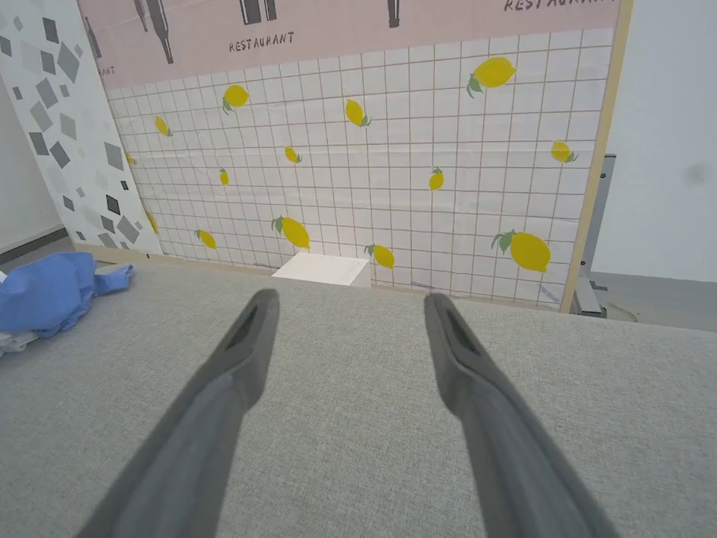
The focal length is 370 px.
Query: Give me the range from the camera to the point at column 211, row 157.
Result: 99.3 cm or so.
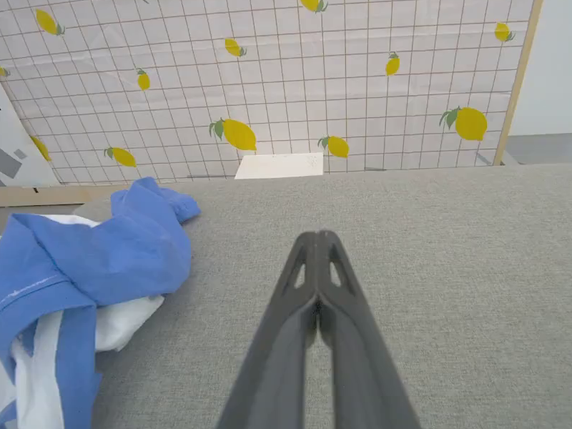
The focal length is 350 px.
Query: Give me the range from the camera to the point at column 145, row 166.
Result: 101.8 cm or so.
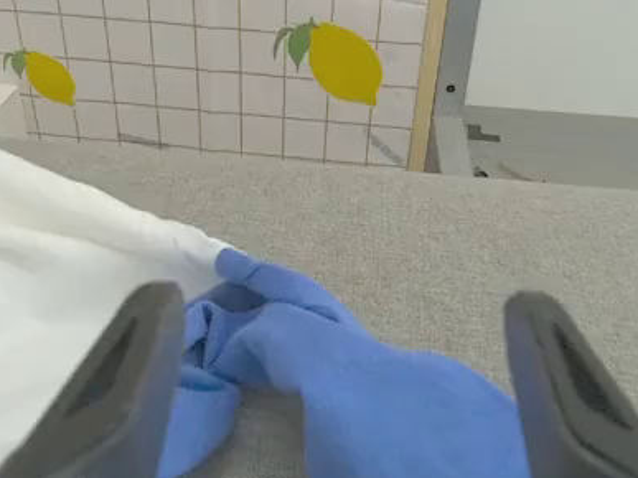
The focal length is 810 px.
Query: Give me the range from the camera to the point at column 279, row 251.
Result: 32.8 cm or so.
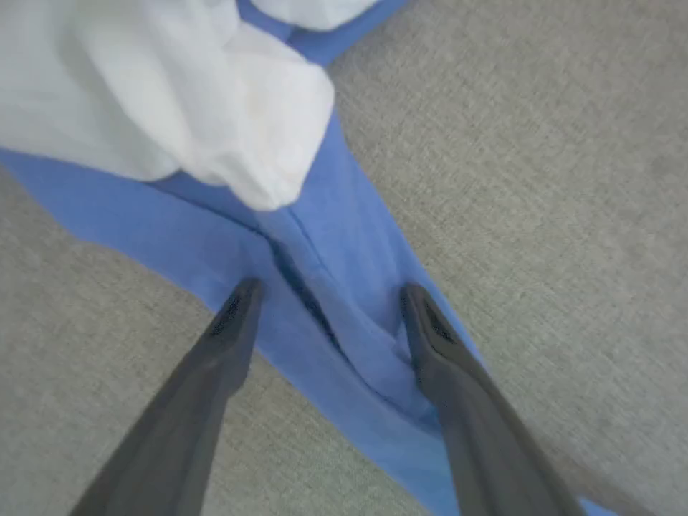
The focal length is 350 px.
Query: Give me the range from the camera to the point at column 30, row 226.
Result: 8.3 cm or so.
